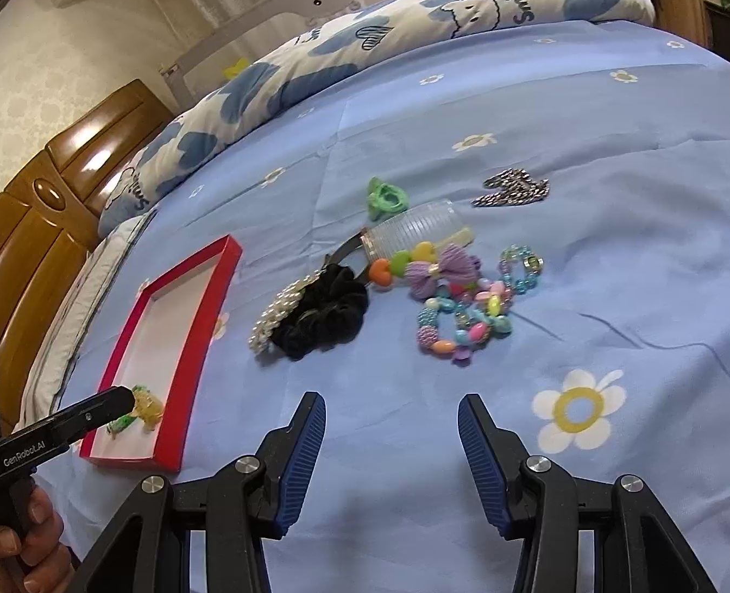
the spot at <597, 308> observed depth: 15.6 cm
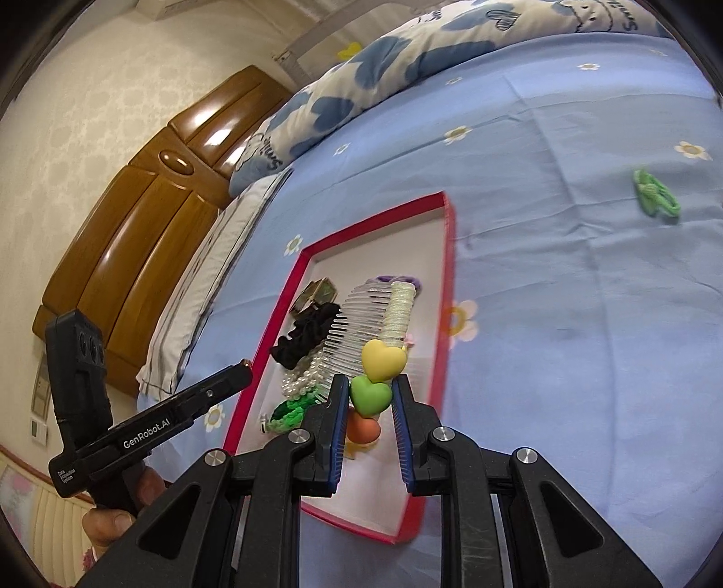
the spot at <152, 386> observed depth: 54.6 cm
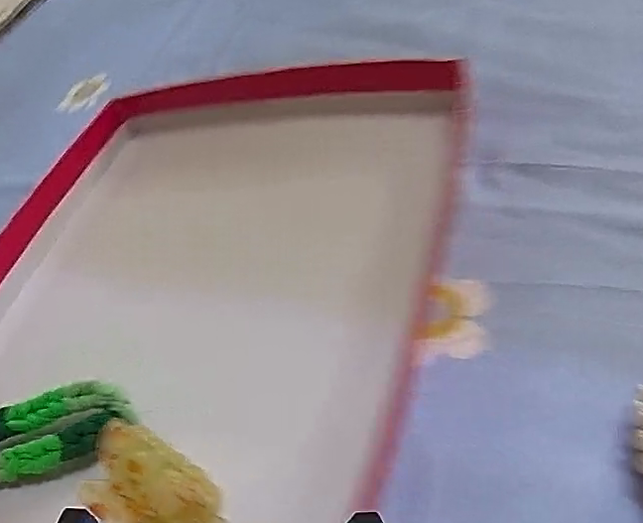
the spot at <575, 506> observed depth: 15.3 cm
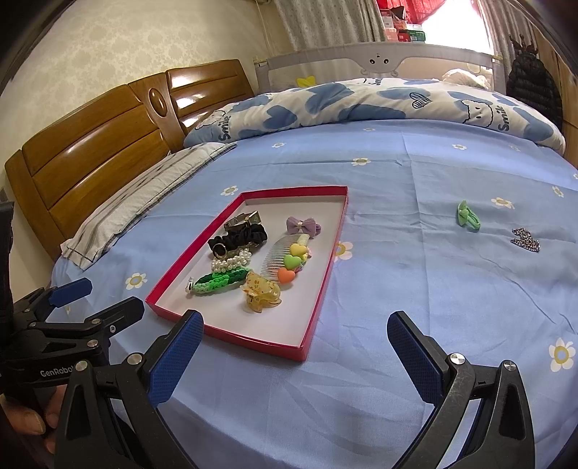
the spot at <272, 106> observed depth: 84.2 cm
